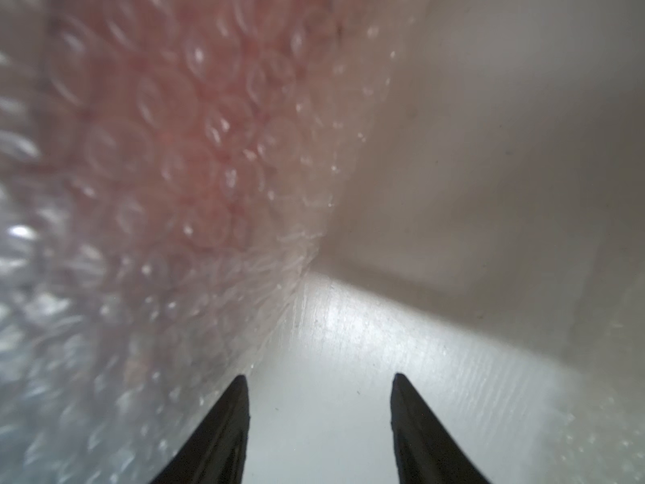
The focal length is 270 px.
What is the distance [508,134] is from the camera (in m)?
0.105

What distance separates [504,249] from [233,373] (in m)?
0.136

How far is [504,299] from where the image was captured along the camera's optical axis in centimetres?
11.6

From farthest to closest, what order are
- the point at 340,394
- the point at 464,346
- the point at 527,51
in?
the point at 340,394 → the point at 464,346 → the point at 527,51

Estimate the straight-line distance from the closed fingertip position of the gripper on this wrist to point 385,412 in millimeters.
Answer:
63

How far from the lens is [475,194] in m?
0.112

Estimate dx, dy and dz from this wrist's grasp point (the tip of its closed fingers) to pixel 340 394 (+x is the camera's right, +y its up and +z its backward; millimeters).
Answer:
(12, -25, -48)

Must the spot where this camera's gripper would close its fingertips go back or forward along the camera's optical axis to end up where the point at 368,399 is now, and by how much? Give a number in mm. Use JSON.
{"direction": "forward", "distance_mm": 44}

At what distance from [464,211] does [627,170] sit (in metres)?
0.052

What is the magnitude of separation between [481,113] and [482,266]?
0.057m

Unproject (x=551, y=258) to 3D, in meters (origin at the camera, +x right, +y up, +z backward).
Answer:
(0.089, -0.006, -0.109)

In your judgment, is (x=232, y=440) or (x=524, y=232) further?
(x=524, y=232)

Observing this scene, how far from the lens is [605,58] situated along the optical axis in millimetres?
94

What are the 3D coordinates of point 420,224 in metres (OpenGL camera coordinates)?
(0.043, 0.007, -0.120)

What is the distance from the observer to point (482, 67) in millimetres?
104

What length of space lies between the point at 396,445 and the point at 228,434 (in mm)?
54

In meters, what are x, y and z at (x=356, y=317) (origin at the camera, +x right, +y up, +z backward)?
(0.017, -0.034, -0.134)

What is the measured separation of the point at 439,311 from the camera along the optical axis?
4.86 inches

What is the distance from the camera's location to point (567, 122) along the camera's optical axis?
0.327 ft

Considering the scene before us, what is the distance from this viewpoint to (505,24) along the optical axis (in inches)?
3.93

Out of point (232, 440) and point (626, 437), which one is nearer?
point (232, 440)

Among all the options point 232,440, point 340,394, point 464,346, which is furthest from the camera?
point 340,394

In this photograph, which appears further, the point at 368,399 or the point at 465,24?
the point at 368,399

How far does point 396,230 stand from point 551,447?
0.108 m

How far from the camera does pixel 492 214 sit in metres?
0.112

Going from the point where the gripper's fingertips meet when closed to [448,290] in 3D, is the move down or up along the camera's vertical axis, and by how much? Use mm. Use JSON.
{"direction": "up", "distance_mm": 30}

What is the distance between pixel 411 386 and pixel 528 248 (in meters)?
0.070
